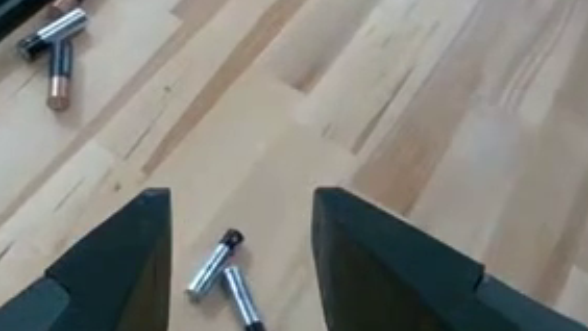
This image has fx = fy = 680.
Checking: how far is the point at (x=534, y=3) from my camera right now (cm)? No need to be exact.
54cm
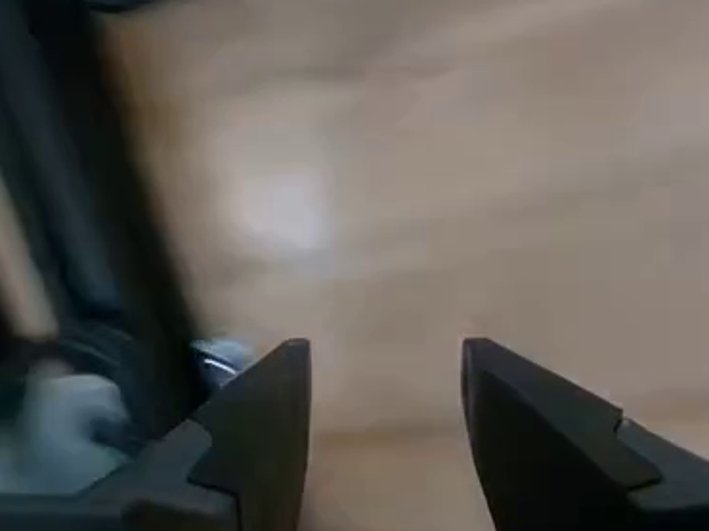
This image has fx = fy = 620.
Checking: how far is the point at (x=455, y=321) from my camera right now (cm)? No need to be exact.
12cm
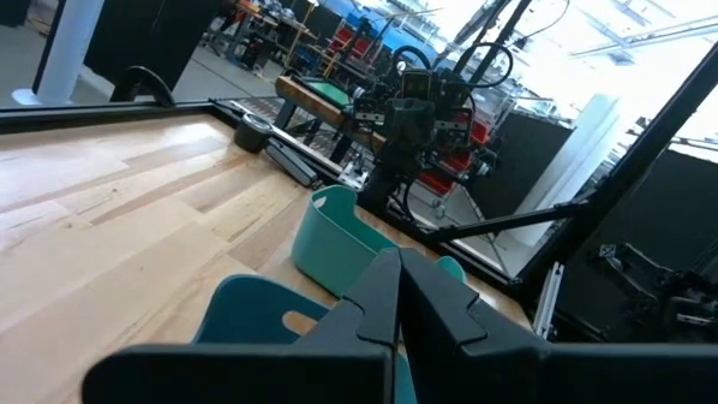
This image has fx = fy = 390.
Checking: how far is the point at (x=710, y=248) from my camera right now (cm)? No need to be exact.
124cm
